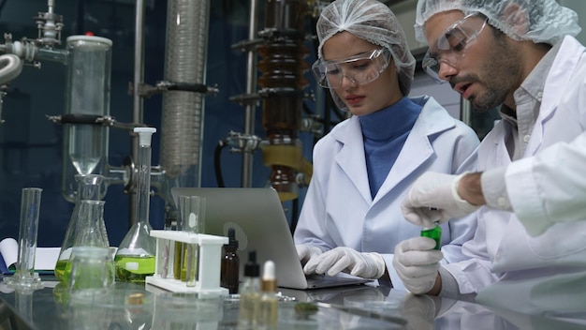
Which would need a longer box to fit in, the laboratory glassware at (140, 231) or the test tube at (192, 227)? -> The laboratory glassware.
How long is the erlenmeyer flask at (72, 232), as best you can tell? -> 0.6 ft.
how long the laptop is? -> 1.2 ft.
